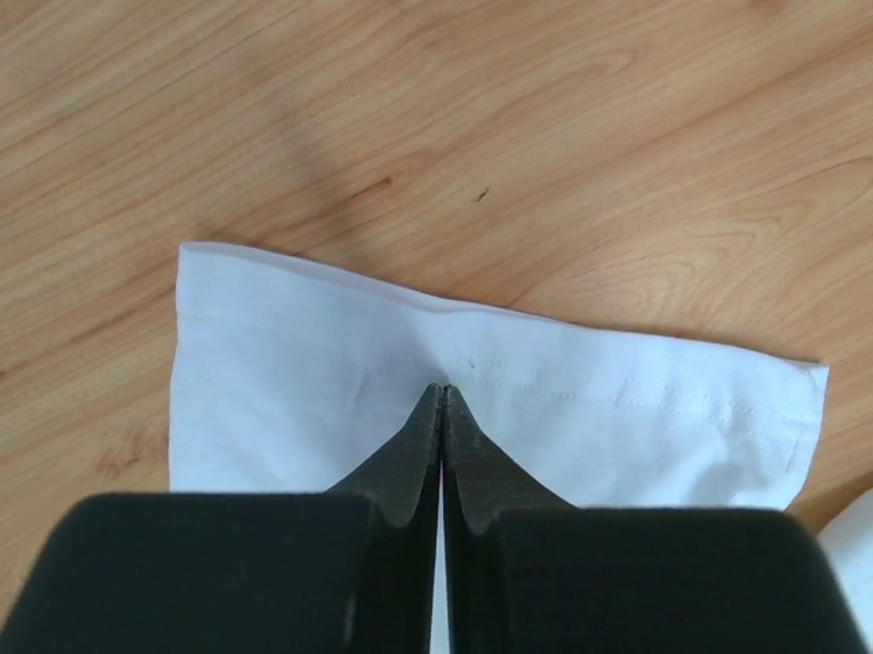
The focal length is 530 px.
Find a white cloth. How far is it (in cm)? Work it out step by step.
Position in the image: (307, 360)
Edges: (174, 365), (824, 390)
Span in the image = sqrt((824 - 174)^2 + (390 - 365)^2) = 650 px
Real span: about 18.6 cm
Depth = focal length * real span / span in the image = 530 * 18.6 / 650 = 15.2 cm
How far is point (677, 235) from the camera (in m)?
0.142
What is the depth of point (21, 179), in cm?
13.8
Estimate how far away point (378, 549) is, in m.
0.038
